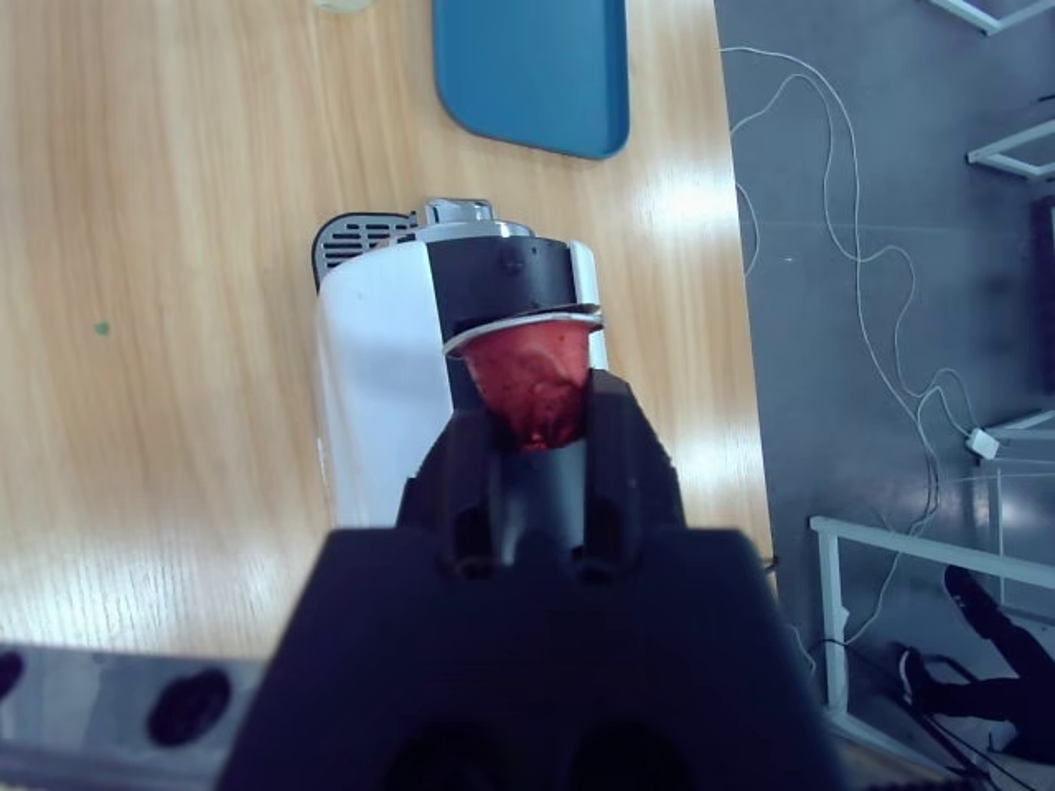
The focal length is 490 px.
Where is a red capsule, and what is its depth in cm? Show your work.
Position in the image: (528, 384)
Edges: (523, 322), (523, 449)
Size in pixels = 449 − 322 = 127 px
True size ≈ 2.6 cm
Depth = focal length × true size ÷ size in pixels = 490 × 2.6 ÷ 127 = 10.0 cm
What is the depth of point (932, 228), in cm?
202.3
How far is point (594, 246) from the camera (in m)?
0.420
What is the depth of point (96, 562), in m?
0.274
